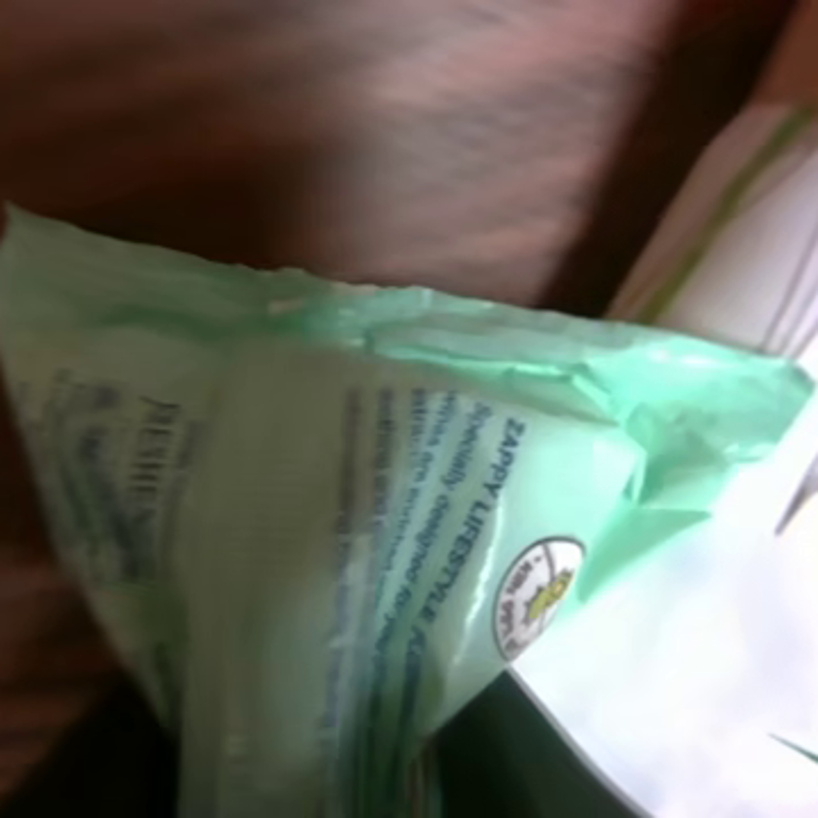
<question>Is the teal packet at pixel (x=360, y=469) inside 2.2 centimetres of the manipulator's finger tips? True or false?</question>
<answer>False</answer>
